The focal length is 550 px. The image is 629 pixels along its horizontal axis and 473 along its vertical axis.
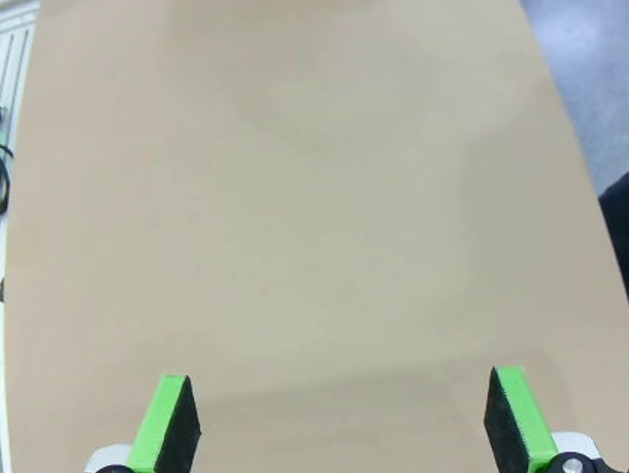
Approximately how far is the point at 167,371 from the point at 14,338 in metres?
0.169

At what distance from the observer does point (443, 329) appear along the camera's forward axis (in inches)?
17.92

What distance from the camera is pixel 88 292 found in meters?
0.489

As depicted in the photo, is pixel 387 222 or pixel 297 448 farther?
pixel 387 222

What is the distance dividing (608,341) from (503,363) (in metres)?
0.104

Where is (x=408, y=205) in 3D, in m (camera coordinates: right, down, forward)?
(0.086, -0.028, 0.496)

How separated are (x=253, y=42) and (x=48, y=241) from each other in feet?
0.992

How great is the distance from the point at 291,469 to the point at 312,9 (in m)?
0.475

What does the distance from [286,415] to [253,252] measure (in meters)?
0.147

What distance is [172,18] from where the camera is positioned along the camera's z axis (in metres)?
0.597

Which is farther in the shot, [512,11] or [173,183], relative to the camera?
[512,11]

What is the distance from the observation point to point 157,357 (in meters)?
0.464

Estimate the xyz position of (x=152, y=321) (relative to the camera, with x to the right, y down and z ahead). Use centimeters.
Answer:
(-14.5, 7.6, 47.5)

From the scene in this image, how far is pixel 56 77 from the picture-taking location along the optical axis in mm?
583

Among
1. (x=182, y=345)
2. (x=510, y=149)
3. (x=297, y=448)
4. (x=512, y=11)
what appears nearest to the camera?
(x=297, y=448)

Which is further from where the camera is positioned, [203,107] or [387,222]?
[203,107]

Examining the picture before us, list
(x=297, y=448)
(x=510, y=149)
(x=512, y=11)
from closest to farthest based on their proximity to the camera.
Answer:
1. (x=297, y=448)
2. (x=510, y=149)
3. (x=512, y=11)

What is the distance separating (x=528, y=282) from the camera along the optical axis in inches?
18.22

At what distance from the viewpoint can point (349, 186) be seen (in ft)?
1.662

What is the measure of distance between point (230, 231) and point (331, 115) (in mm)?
152

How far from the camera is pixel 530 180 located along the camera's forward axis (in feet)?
1.628

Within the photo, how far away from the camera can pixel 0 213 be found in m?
0.673

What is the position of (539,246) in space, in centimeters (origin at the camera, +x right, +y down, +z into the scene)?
(20.5, 0.9, 47.3)
